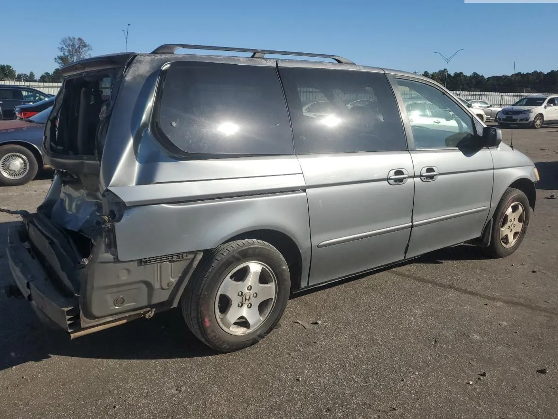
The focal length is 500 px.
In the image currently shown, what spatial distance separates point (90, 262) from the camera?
2.68 m

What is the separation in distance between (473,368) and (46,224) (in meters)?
3.03

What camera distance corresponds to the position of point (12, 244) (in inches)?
144

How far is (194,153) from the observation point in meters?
2.95

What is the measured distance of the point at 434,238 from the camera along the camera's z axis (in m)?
4.43

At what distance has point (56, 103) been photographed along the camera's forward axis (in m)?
3.92

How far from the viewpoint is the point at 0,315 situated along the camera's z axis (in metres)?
3.74

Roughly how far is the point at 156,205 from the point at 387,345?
1.82 metres

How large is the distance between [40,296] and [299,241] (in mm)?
1640

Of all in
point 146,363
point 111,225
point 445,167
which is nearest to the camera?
point 111,225

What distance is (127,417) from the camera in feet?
8.54

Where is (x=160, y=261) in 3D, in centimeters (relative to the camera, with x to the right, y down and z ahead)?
(-67, 29, 282)

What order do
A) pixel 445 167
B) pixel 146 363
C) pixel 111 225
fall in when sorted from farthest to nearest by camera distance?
pixel 445 167
pixel 146 363
pixel 111 225

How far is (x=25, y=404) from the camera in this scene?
2702 millimetres

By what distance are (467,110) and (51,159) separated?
3661 millimetres

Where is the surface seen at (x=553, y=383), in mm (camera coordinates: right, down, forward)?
(1626, 1029, 2985)

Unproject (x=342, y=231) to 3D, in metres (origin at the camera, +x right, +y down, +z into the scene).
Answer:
(0.46, 0.16, 3.65)

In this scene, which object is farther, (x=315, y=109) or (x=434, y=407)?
(x=315, y=109)

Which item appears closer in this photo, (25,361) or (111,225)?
(111,225)

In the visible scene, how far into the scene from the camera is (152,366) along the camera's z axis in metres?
3.10

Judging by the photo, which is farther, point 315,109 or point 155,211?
point 315,109

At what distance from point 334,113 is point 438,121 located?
1.34 meters

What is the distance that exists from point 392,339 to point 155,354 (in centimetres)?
161
